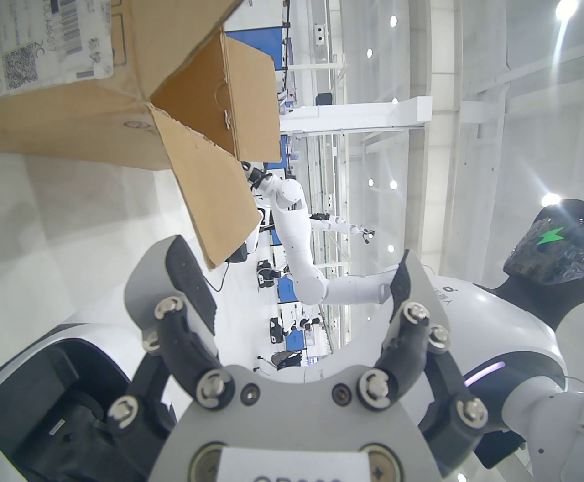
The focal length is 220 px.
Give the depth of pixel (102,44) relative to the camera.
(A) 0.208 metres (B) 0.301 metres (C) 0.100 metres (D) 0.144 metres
C
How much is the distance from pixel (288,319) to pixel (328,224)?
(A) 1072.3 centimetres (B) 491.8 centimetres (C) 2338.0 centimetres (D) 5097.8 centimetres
B
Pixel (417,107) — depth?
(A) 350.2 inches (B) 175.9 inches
B
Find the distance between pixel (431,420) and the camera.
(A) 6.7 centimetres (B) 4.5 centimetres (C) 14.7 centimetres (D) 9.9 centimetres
A
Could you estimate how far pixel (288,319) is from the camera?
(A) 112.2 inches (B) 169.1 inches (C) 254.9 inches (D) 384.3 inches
C
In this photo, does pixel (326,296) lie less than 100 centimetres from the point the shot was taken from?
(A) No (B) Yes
B
